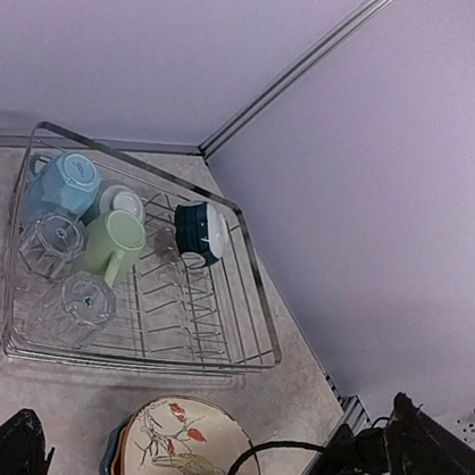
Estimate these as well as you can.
**Question:** which way do i move the gripper sideways to get away from the pale green mug at pixel 111,241?
**Answer:** Right.

**Question:** Is the light blue mug at pixel 64,184 situated to the left of the gripper?
**Answer:** Yes.

